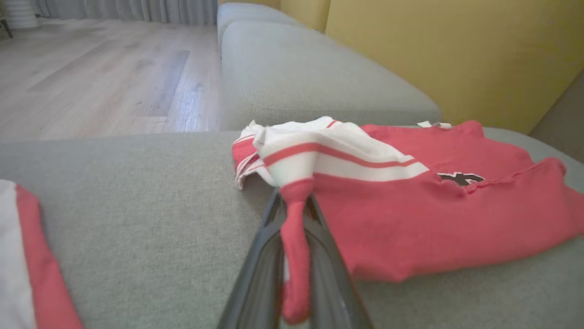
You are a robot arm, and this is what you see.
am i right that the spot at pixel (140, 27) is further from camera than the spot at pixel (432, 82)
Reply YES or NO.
YES.
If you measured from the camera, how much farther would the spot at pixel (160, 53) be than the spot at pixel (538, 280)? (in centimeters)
155.2 cm.
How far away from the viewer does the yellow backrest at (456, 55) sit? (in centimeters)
59.2 cm.
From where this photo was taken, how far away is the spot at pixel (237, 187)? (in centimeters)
20.2 cm.
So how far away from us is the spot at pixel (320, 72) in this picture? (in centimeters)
57.2 cm.
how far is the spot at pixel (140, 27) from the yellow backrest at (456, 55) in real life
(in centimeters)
306.1 cm.
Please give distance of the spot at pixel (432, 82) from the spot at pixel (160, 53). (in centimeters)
192.5 cm.
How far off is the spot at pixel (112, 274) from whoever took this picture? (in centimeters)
13.2 cm.
